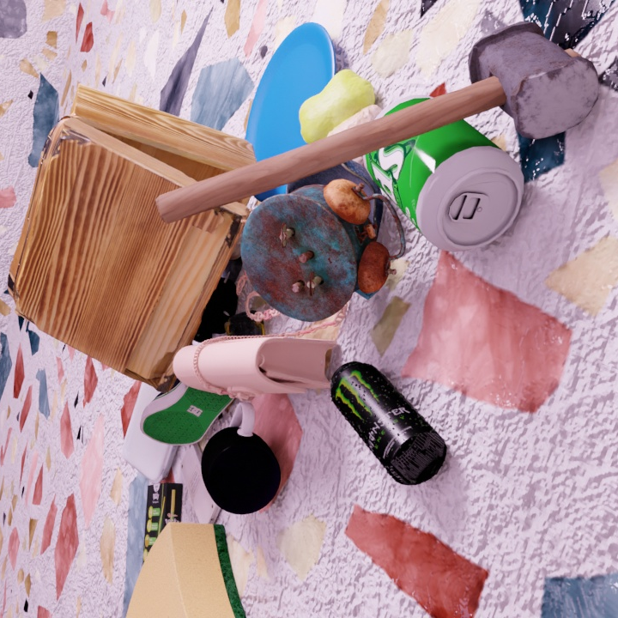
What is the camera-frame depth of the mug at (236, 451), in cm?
90.3
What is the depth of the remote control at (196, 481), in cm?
107.3
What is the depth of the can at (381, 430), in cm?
68.9
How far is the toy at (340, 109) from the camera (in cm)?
83.5
